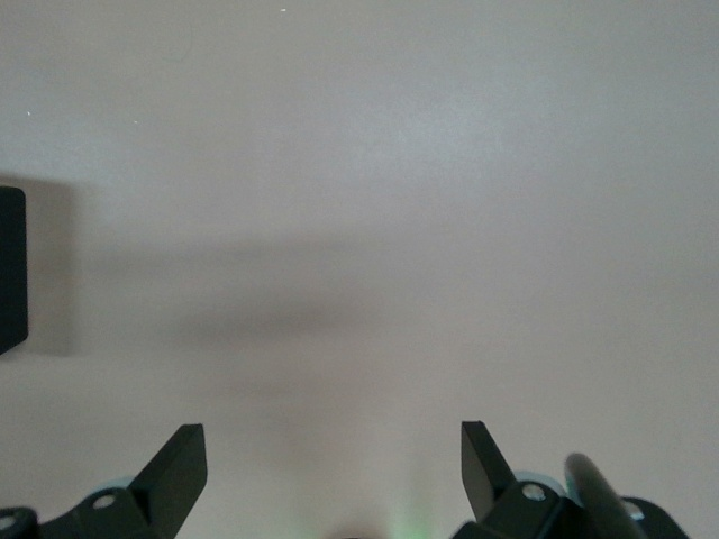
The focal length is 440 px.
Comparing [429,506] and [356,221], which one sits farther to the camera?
[429,506]

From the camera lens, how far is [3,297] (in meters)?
0.573

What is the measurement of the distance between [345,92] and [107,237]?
390mm

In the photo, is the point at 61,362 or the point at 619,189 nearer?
the point at 619,189

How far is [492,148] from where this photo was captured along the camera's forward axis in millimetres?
585

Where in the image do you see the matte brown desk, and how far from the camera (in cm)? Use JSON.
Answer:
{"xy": [393, 168], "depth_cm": 59.1}

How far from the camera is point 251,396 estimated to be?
0.657 metres

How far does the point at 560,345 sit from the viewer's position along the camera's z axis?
639mm

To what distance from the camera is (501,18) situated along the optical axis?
1.816ft

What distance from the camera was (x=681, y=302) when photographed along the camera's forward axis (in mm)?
625

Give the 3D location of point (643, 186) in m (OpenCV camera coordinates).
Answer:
(0.387, -0.116, 0.593)

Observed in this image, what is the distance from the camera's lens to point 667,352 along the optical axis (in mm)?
639

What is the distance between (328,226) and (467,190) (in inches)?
7.79

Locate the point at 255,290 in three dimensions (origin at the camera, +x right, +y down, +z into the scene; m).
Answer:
(-0.153, 0.027, 0.625)

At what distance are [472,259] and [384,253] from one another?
4.89 inches

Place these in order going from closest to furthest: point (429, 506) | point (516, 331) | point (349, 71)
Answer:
point (349, 71) → point (516, 331) → point (429, 506)

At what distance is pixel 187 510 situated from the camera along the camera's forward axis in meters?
0.134

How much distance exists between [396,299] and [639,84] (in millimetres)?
432
